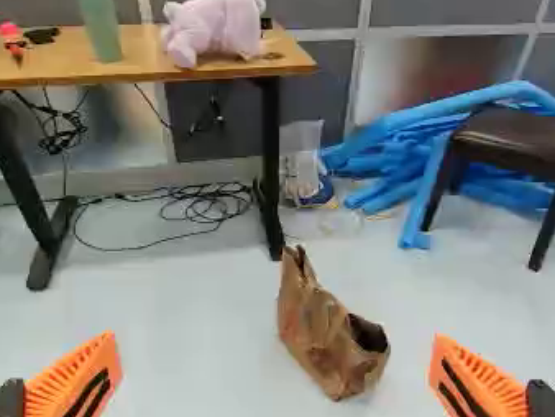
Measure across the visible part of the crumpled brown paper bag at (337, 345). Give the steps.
True size ≈ 36.9 cm
Edges: (280, 286), (375, 383)
Size in the image = √((375 − 280)² + (383 − 286)²) = 136 px
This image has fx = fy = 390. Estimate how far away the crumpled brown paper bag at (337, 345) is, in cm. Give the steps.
Depth = focal length × true size / size in the image = 390 × 36.9 / 136 = 105.8 cm
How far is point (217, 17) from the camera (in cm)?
102.8
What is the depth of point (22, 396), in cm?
13.4
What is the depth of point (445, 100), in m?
1.575
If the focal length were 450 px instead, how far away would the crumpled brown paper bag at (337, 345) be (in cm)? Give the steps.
Depth = focal length × true size / size in the image = 450 × 36.9 / 136 = 122.1 cm
